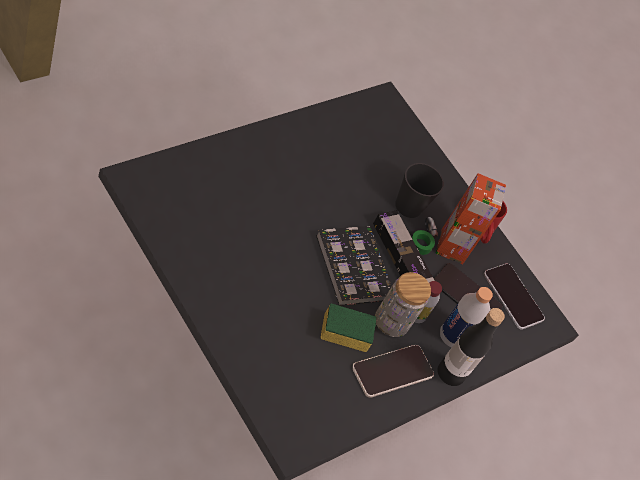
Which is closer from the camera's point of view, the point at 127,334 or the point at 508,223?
the point at 127,334

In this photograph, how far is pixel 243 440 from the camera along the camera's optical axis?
114.70 inches

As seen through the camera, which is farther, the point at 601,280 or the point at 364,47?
the point at 364,47

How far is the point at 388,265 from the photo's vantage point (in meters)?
2.51

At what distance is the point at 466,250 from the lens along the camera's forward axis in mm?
2526

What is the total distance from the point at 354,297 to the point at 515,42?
6.270ft

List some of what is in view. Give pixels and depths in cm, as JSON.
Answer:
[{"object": "jar", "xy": [403, 304], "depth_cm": 231.0}]

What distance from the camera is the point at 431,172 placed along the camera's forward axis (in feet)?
8.43

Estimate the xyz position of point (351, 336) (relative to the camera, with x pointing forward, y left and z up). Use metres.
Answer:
(2.329, -0.062, -0.189)

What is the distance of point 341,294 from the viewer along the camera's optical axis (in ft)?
7.88

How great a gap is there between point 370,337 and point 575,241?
144.5 centimetres

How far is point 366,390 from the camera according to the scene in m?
2.31

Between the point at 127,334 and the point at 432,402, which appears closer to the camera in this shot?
the point at 432,402

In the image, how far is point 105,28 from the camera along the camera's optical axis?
11.634 feet

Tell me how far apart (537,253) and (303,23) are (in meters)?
1.05

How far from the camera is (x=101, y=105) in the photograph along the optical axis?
337.7 cm

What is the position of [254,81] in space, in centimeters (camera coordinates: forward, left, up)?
(359.8, 19.8, 47.9)

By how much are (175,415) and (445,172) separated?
2.900ft
